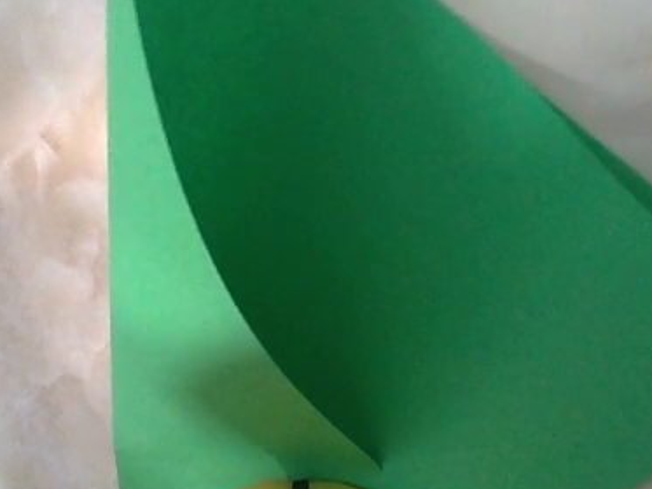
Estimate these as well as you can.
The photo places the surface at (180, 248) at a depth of 8.7 centimeters.
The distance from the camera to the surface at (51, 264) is 11.7 centimeters.
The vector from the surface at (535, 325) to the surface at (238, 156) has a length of 3.6 centimeters.
